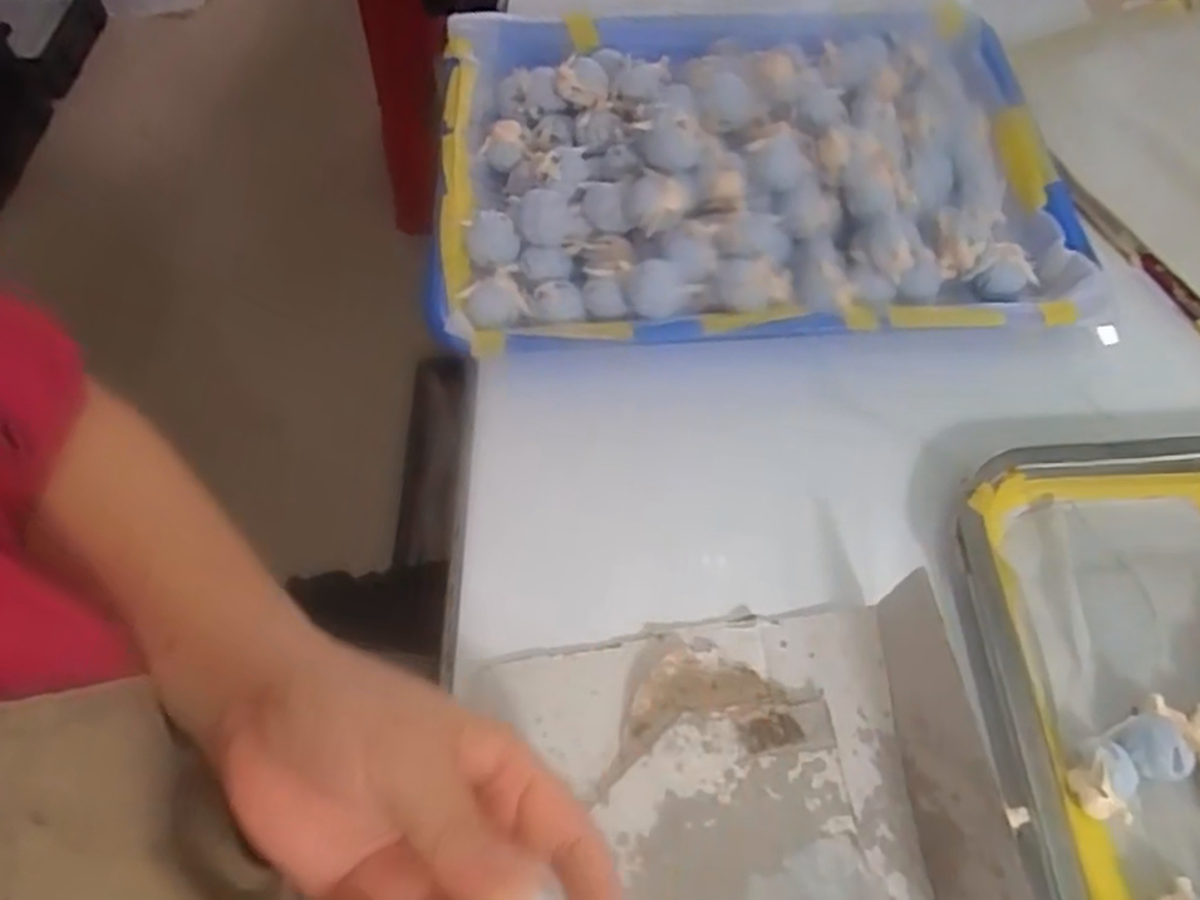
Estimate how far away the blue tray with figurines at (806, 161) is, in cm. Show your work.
Endpoints: (430, 258), (1094, 249)
Real span ≈ 35.5 cm
Span in pixels = √((1094 − 430)² + (258 − 249)²) = 664 px
Focal length ≈ 850 px
Depth = focal length × real span ÷ span in pixels = 850 × 35.5 ÷ 664 = 45.4 cm
